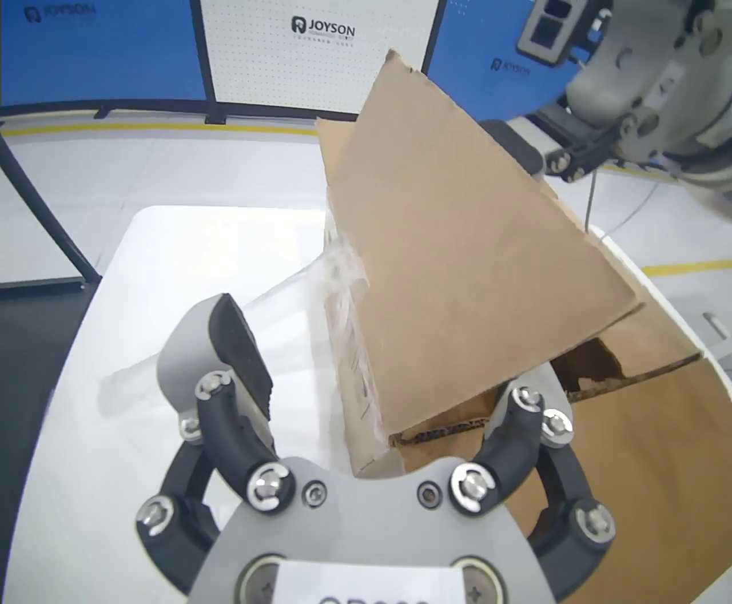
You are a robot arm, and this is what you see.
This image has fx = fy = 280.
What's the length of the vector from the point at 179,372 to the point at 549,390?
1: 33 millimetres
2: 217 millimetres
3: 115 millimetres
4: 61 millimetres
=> 3
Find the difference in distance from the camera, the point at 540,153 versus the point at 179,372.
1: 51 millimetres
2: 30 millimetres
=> 1
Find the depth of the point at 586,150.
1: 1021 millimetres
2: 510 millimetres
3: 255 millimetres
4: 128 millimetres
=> 4
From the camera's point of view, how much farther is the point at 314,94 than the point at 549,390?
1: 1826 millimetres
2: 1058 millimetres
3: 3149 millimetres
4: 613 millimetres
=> 1
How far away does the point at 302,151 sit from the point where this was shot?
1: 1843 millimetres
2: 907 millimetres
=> 1
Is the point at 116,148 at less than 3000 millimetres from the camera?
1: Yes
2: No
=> 1
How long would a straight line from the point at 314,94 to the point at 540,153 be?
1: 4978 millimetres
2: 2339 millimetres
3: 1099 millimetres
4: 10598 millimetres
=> 2
